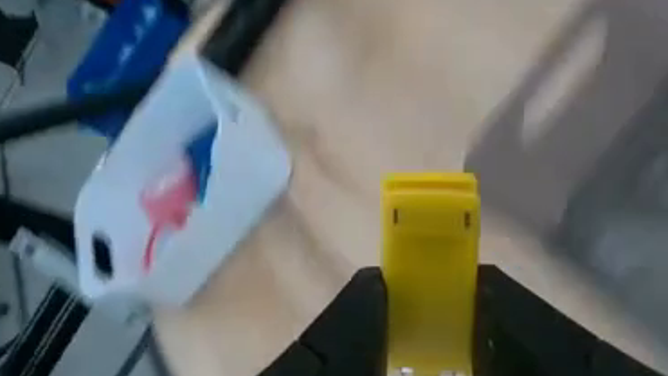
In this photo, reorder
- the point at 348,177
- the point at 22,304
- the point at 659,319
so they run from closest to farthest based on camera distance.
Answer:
the point at 659,319
the point at 348,177
the point at 22,304

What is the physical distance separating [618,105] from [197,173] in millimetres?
350

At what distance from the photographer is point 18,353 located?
0.696 m

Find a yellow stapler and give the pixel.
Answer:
[431,281]

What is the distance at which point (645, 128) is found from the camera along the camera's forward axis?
0.955 feet

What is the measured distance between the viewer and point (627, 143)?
29.5cm

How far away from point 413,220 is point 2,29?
4.775m

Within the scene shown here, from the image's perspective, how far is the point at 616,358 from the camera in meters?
0.067

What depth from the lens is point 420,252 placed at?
0.097 metres

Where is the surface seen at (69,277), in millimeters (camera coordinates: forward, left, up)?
(563, 249, -85)

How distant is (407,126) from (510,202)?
15.1cm

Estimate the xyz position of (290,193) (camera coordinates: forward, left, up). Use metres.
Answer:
(0.479, 0.034, -0.004)

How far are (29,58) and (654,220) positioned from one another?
15.502ft

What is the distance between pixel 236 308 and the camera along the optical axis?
1.567 ft

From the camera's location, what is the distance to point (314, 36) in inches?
20.98

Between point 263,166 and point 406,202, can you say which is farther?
point 263,166

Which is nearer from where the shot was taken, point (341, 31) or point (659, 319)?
point (659, 319)

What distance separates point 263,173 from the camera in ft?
1.531
